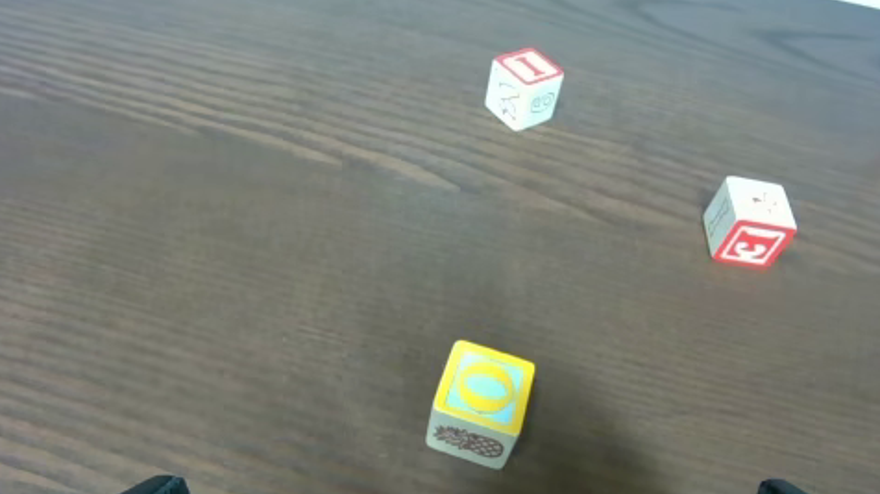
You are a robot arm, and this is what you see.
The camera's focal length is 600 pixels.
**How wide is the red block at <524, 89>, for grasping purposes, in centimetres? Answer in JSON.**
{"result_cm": 4.0}

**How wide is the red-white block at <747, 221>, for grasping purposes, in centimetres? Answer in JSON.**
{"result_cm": 4.5}

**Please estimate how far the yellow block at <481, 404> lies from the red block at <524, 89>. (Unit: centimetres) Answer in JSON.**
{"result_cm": 19.3}

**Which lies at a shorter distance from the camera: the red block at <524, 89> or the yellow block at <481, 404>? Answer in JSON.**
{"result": "yellow block"}

